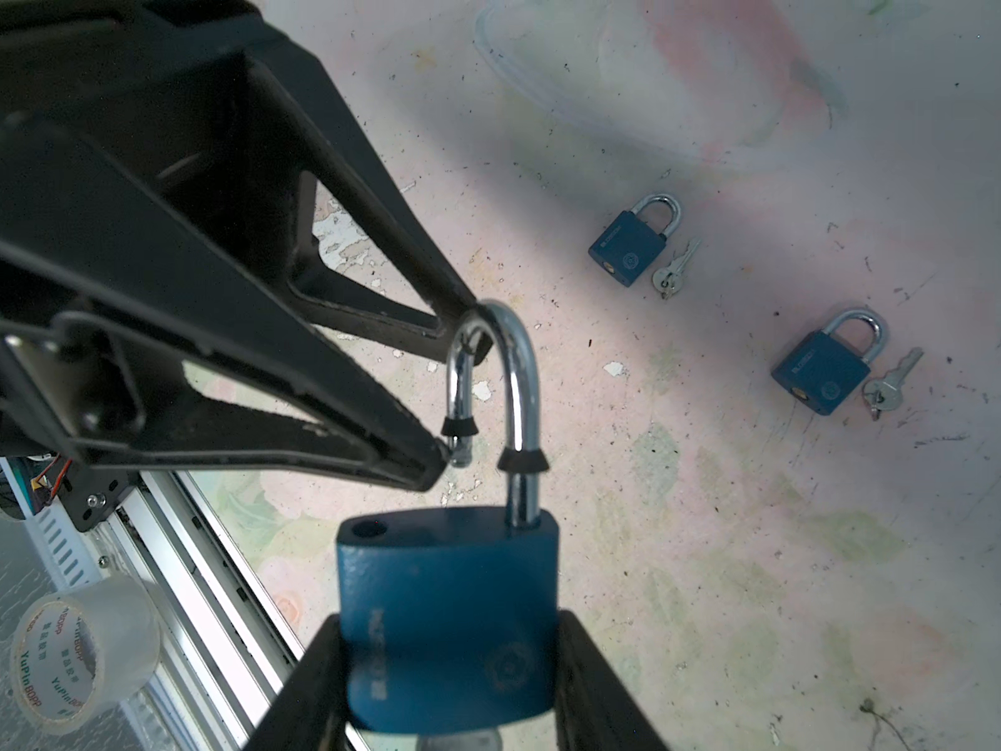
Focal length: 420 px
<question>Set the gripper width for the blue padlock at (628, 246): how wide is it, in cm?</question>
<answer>About 3.7 cm, judging by the image.</answer>
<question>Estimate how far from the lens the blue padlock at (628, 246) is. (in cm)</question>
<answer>About 29.3 cm from the camera.</answer>
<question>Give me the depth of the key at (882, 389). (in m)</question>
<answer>I'd estimate 0.263 m.</answer>
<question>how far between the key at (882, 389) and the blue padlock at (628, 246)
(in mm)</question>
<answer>Around 174 mm, point to point.</answer>
